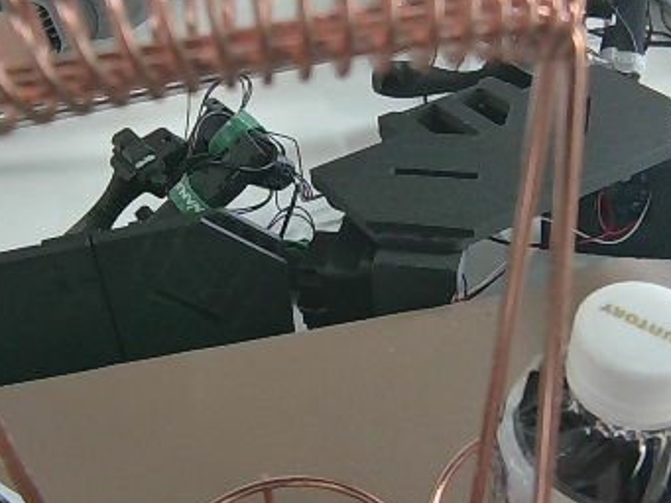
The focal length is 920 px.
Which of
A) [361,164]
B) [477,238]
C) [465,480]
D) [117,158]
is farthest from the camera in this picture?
[117,158]

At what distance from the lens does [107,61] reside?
0.323ft

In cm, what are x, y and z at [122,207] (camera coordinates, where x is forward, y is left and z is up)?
(66.9, 15.6, 3.3)

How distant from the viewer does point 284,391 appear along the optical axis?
47.6 cm

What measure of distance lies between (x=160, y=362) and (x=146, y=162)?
205 mm

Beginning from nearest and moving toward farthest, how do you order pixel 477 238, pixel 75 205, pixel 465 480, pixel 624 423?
pixel 624 423, pixel 465 480, pixel 477 238, pixel 75 205

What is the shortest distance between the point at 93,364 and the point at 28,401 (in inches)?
3.00

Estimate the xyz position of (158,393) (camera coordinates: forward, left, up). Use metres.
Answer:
(0.480, 0.092, -0.074)

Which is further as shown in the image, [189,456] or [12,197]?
[12,197]

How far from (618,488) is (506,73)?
62.6cm

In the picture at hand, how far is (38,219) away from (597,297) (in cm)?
64.0

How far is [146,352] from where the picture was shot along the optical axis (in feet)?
1.846

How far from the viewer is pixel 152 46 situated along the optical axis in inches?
3.86

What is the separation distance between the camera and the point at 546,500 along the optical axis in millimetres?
159

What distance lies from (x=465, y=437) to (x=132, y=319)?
21.3cm

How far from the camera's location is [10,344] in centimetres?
53.1

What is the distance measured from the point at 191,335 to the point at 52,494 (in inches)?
5.84

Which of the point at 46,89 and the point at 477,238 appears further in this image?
the point at 477,238

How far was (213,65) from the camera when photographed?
101 mm

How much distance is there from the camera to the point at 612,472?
0.215 metres

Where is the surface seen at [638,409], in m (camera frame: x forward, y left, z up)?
(0.202, -0.066, -0.035)

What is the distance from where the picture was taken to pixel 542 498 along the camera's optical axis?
159 millimetres

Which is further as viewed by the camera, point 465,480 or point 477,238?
point 477,238
